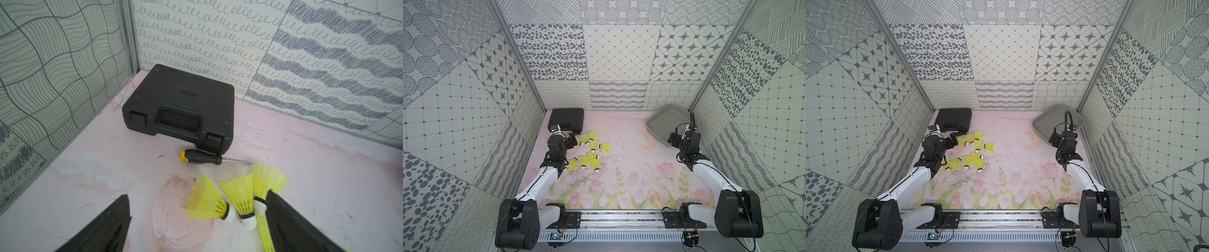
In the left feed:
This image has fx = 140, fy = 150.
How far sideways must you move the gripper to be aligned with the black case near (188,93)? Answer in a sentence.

With respect to the gripper tips, the lateral displacement of the black case near (188,93) is 2.4 centimeters left.

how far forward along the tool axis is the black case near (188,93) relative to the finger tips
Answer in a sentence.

The black case near (188,93) lies ahead of the gripper tips, along the gripper axis, by 26.3 centimeters.

